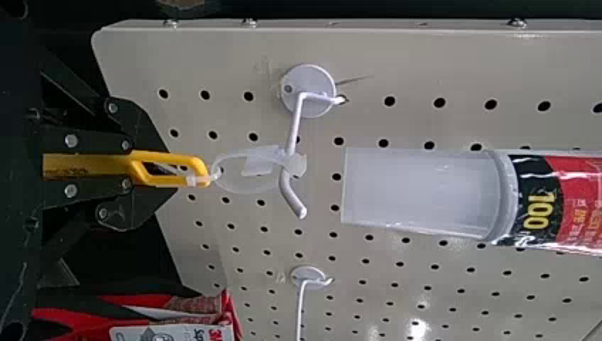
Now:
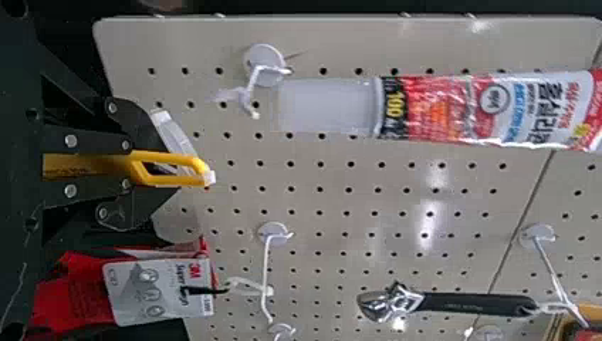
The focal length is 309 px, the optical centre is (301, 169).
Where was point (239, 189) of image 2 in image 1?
[270, 231]
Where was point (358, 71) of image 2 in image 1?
[439, 103]
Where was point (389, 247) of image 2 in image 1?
[448, 302]
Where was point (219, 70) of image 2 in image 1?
[248, 95]
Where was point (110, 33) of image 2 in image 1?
[109, 43]
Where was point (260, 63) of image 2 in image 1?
[305, 89]
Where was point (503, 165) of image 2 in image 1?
out of view
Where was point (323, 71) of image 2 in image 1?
[389, 101]
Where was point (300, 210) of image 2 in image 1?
[342, 258]
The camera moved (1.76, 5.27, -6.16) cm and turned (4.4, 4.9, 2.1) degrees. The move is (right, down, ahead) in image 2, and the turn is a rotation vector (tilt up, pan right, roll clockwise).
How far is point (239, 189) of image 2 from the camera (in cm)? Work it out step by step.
Same point in image 1: (270, 231)
Lens distortion: small
Corrected for the turn = (270, 231) rotated by (-4.4, -4.9, -2.1) degrees = (245, 259)
Disparity in y = 259 − 189 = 70 px
Pixels from centre = 259 − 169 = 90 px
Depth = (focal length × move down − pixels from centre × move ahead) / disparity = (309 × 5.27 − 90 × (-6.16)) / 70 = (1628.43 − (-554.4)) / 70 = 2182.83 / 70 = 31.2 cm
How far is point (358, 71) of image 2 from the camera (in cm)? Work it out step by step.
Same point in image 1: (439, 103)
Lens distortion: small
Corrected for the turn = (439, 103) rotated by (-4.4, -4.9, -2.1) degrees = (405, 125)
Disparity in y = 125 − 71 = 54 px
Pixels from centre = 125 − 169 = -44 px
Depth = (focal length × move down − pixels from centre × move ahead) / disparity = (309 × 5.27 − (-44) × (-6.16)) / 54 = (1628.43 − 271.04) / 54 = 1357.39 / 54 = 25.1 cm
